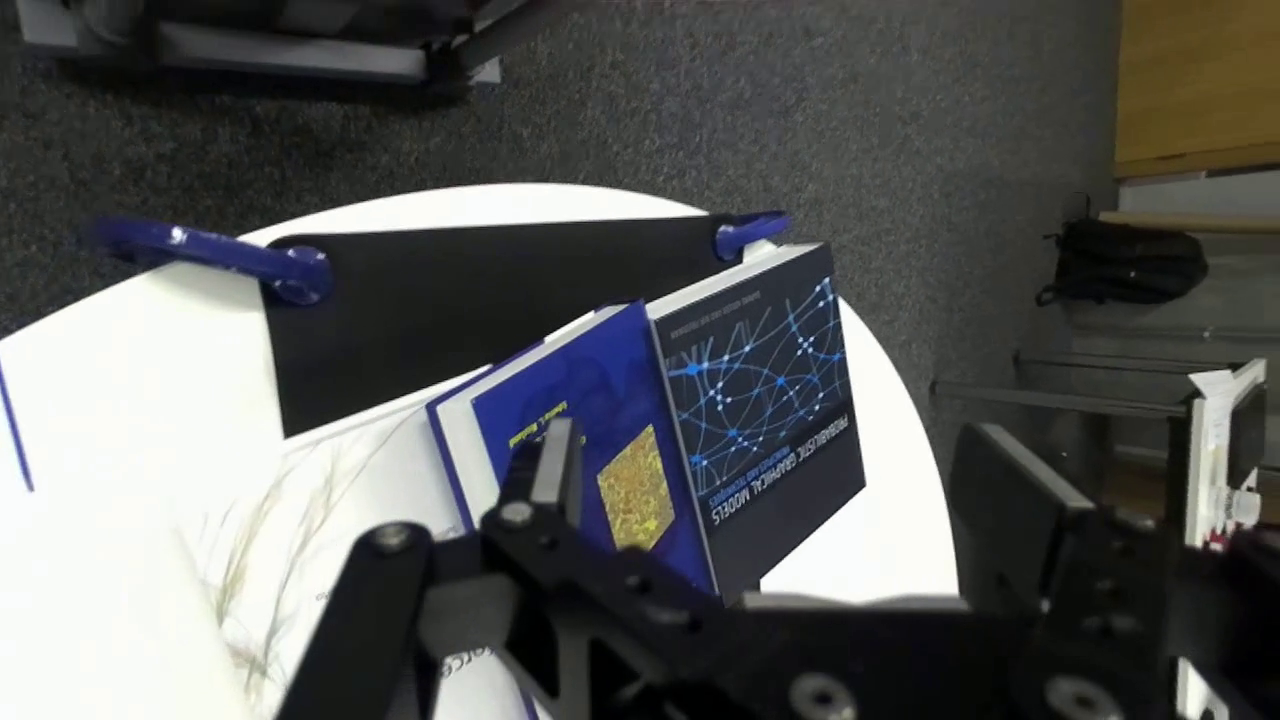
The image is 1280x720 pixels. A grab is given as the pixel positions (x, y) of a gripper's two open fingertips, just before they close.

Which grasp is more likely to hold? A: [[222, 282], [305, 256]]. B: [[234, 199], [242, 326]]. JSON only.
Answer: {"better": "B", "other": "too_narrow"}

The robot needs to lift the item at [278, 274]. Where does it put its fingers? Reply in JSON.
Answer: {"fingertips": [[227, 299], [233, 221]]}

